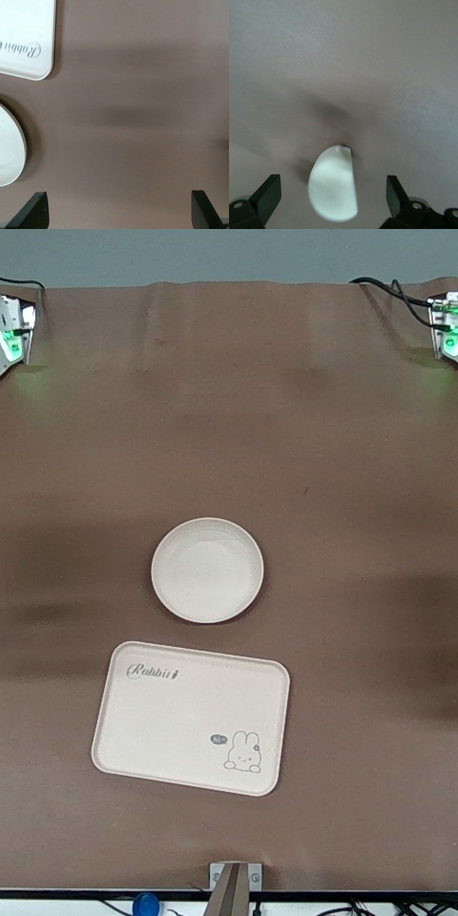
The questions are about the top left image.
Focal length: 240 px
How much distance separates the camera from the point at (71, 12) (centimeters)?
38.1 cm
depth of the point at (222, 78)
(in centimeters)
33.1 cm
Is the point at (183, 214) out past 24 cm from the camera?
Yep
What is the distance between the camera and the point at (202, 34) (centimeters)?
32.4 cm
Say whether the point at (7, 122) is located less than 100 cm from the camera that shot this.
Yep
